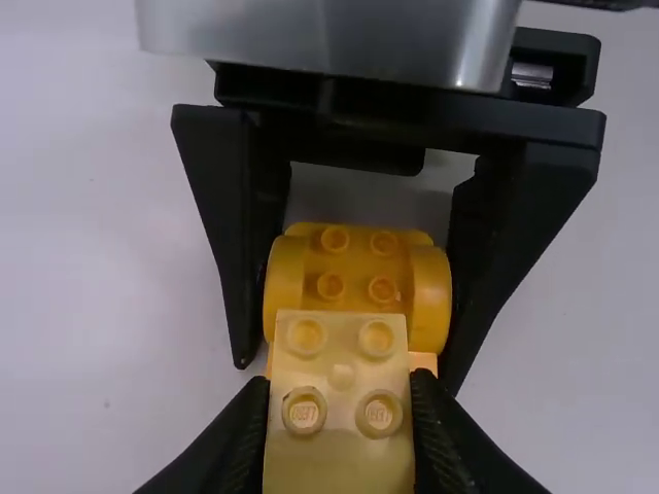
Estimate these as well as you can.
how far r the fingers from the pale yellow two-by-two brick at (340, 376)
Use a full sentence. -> The gap between the jaw tips and the pale yellow two-by-two brick at (340, 376) is about 0.6 centimeters.
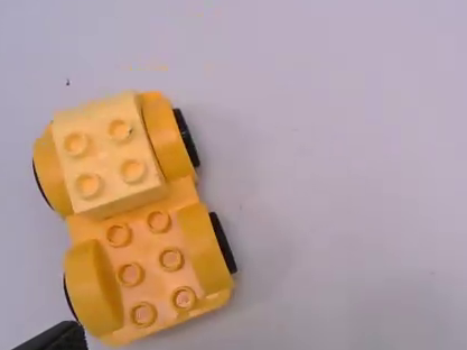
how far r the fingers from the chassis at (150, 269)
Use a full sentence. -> The gap between the jaw tips and the chassis at (150, 269) is about 9.2 centimeters.
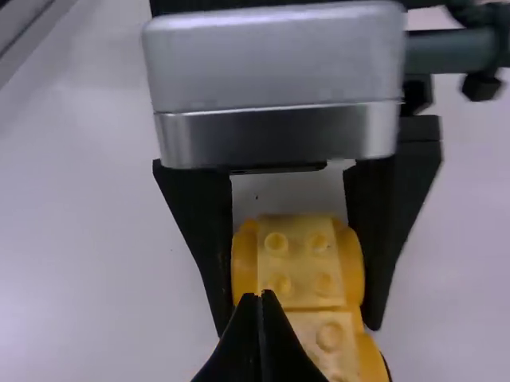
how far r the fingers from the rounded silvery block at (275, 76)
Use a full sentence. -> The gap between the jaw tips and the rounded silvery block at (275, 76) is about 6.7 centimeters.
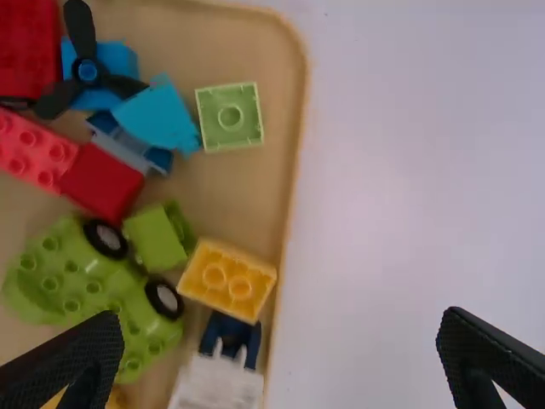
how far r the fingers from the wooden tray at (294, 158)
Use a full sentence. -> The gap between the jaw tips and the wooden tray at (294, 158) is about 12.4 centimeters.
